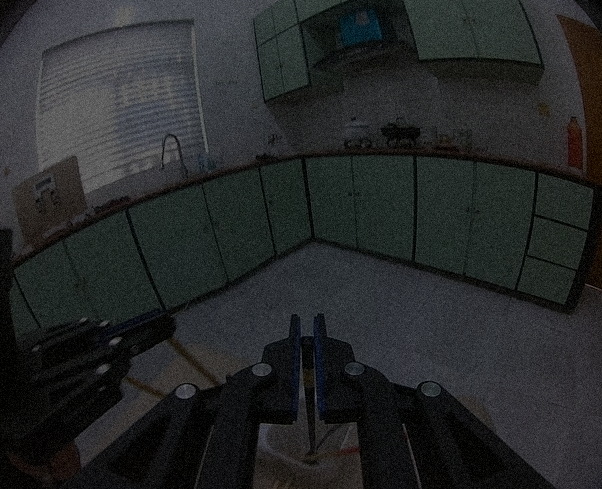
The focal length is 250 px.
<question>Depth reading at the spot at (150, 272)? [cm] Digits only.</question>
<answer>129.2</answer>
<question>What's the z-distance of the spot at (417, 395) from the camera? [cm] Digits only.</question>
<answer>5.9</answer>
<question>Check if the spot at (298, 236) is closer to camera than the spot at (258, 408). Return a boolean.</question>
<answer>False</answer>
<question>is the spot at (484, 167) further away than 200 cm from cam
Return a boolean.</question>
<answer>False</answer>
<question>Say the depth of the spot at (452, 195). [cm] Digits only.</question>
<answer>119.6</answer>
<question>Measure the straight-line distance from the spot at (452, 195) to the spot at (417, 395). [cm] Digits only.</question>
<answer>144.1</answer>
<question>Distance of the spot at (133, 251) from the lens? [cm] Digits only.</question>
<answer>120.2</answer>
